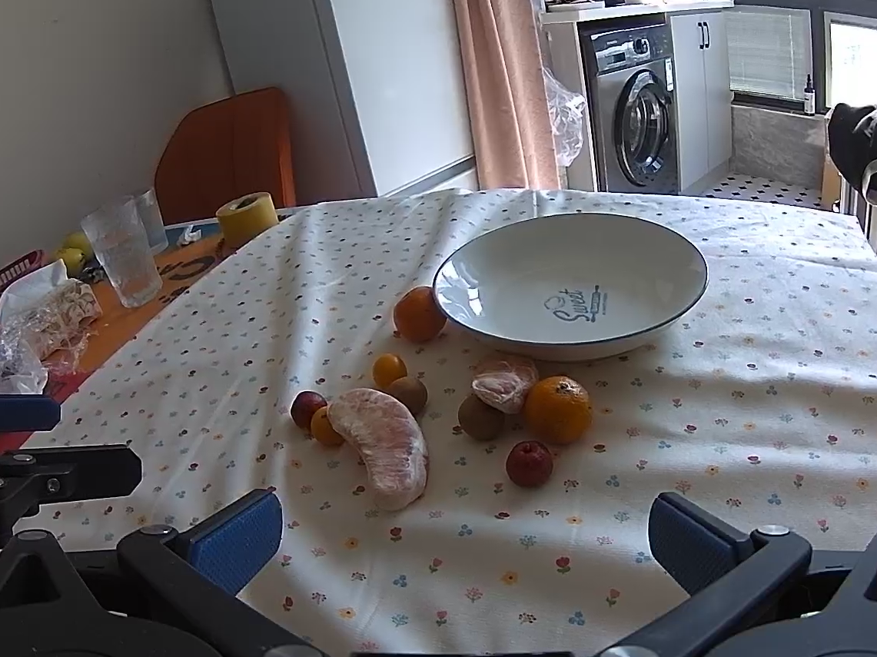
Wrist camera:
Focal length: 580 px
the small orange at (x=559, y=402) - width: 3.8cm.
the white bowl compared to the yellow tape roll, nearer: The white bowl.
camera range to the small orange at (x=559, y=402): 31.3cm.
